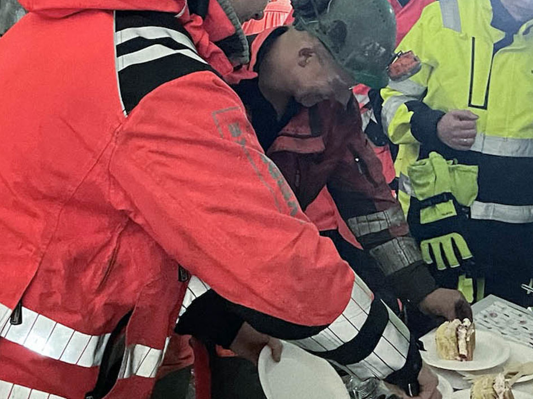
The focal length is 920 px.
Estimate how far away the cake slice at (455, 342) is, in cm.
172.7
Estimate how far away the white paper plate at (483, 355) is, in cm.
175.4
